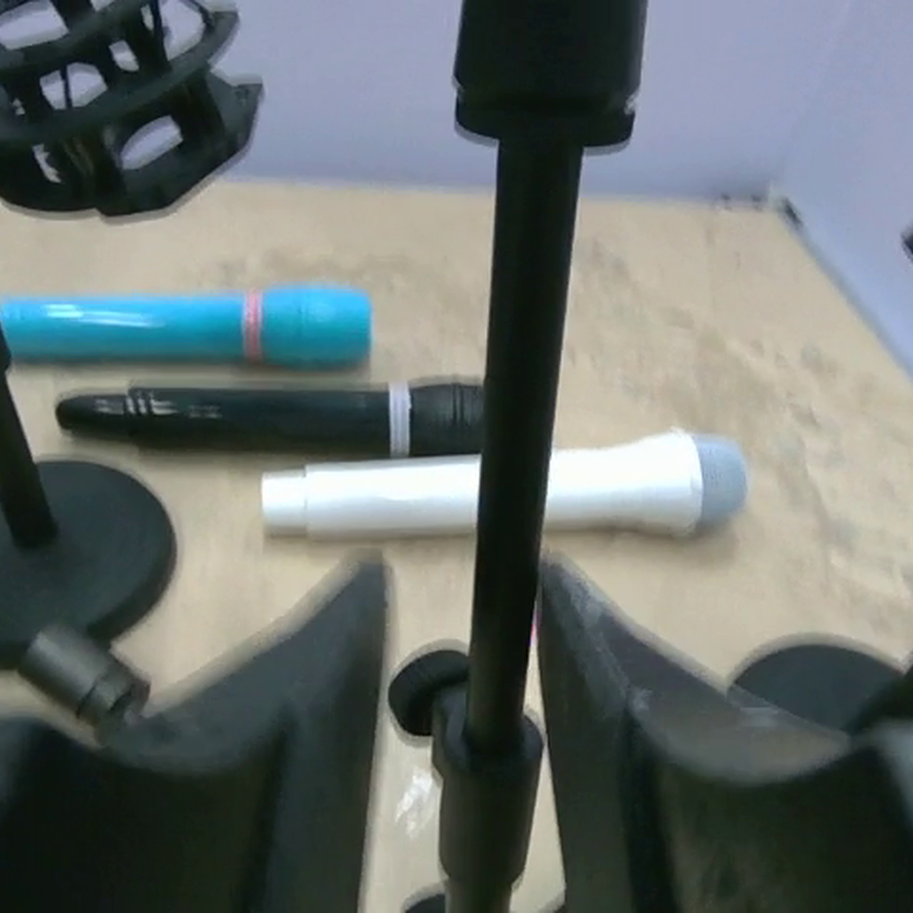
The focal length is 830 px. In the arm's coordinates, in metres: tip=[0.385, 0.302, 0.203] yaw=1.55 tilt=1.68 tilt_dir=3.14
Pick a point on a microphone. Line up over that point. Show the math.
Microphone: at (398, 419)
Where the gripper would land: (455, 614)
Gap right in the picture ~ -0.014 m
Gap up in the picture ~ 0.231 m
Picture right, in the arm's axes = (cos(yaw), sin(yaw)) = (cos(1.55), sin(1.55)) = (0.021, 1.000)
Picture up, in the arm's axes = (-sin(yaw), cos(yaw)) = (-1.000, 0.021)
Move = gap right * picture right + gap up * picture up = -0.014 * (0.021, 1.000) + 0.231 * (-1.000, 0.021) = (-0.231, -0.009) m
Goal = tip + move = (0.385, 0.302) + (-0.231, -0.009) = (0.154, 0.293) m
Length of the move = sqrt((-0.231)**2 + (-0.009)**2) = 0.231 m
Lined up before the move (within 0.02 m)? 0.231 >= 0.02, so no
